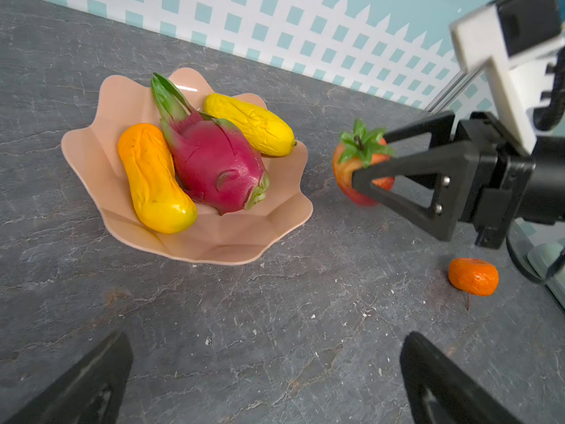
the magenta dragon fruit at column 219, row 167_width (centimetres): 6.9
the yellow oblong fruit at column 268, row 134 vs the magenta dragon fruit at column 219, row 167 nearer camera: magenta dragon fruit
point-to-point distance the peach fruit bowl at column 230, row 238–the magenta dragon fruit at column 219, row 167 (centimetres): 7.1
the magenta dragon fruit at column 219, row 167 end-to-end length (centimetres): 17.6
